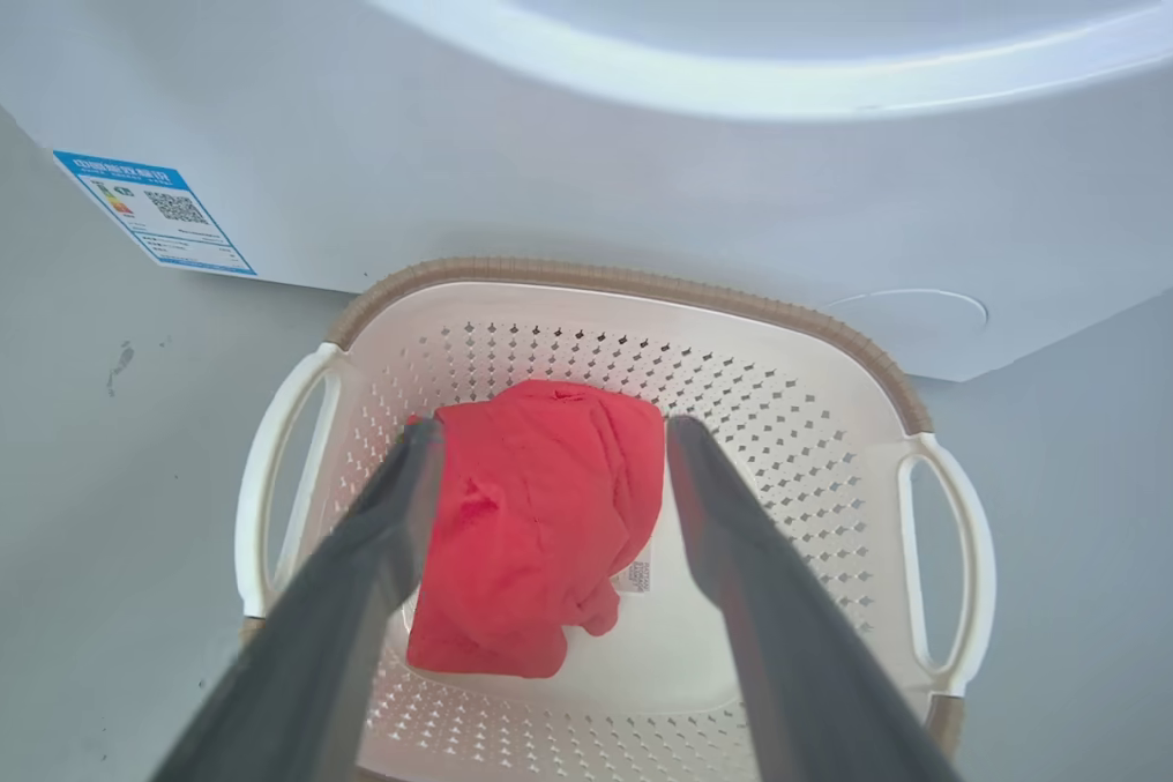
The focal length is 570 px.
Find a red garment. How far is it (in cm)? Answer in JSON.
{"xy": [537, 520], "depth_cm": 29.0}
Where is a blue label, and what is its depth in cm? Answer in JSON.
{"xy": [155, 215], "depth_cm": 33.7}
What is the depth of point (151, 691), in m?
0.332
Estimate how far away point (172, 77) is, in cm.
23.4
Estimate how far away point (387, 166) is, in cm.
27.2
